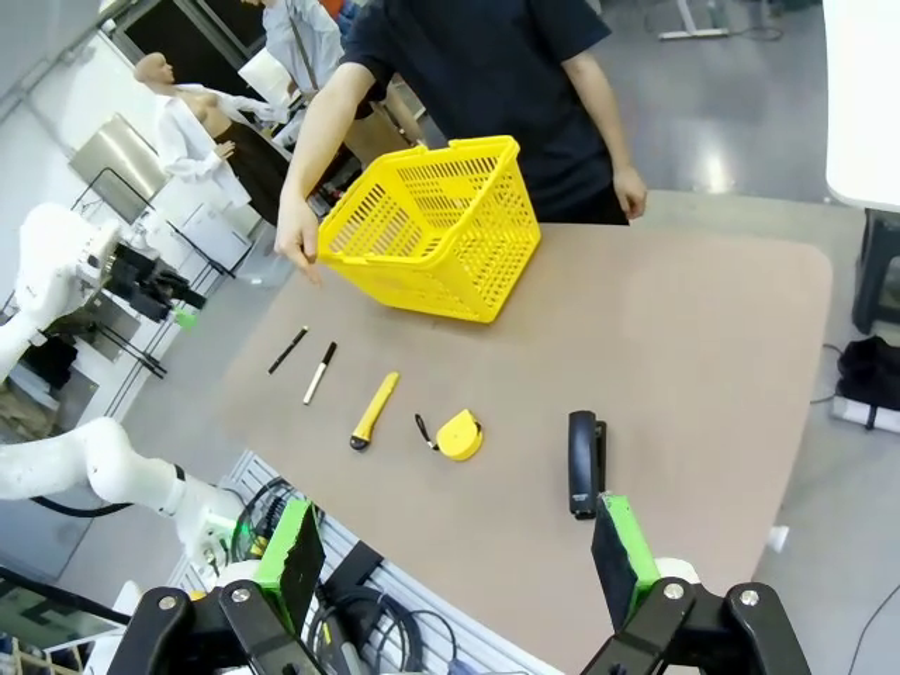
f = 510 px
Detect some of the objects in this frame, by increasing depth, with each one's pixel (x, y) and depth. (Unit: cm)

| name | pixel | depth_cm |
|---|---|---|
| black stapler | [587, 435] | 53.6 |
| yellow tape measure | [460, 438] | 66.8 |
| yellow utility knife | [360, 439] | 77.6 |
| yellow plastic basket | [418, 177] | 90.3 |
| black bag | [868, 369] | 109.7 |
| mannequin | [303, 35] | 178.9 |
| mannequin | [203, 132] | 207.1 |

